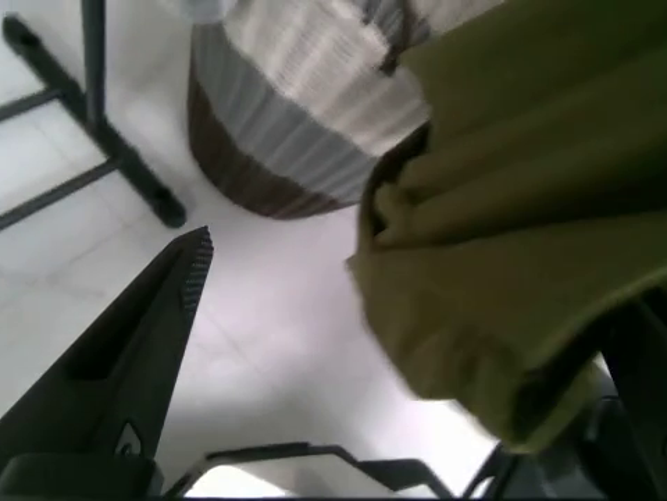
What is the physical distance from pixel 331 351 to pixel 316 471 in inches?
12.85

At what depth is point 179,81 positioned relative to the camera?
0.833 m

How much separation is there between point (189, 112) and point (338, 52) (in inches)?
14.83

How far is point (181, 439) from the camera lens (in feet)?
2.181

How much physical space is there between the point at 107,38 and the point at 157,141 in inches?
8.23

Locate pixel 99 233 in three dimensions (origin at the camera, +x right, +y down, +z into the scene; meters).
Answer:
(-0.360, -0.027, 0.700)

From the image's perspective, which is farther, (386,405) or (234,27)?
(386,405)

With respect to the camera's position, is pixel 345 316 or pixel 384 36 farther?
pixel 345 316

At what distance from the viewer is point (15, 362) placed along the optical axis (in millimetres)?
608

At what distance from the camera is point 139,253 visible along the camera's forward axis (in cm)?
71.7

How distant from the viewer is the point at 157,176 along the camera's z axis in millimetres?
765

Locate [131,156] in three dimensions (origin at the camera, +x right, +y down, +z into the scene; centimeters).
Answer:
(-32.5, -15.2, 73.2)

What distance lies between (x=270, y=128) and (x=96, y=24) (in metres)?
0.229

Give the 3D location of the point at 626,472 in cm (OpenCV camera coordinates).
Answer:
(22.8, 17.3, 33.4)

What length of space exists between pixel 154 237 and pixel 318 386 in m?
0.375

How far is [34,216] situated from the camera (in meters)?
0.671

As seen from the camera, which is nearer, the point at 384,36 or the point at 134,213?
the point at 384,36

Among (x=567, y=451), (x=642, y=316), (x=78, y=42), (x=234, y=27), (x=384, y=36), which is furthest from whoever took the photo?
(x=78, y=42)

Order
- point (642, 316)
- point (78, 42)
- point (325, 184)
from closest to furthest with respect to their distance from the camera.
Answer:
point (642, 316)
point (325, 184)
point (78, 42)

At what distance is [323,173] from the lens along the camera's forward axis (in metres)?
0.649

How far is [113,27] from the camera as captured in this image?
2.652 feet

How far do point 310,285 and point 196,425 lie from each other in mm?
301

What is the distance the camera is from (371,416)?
0.814 m
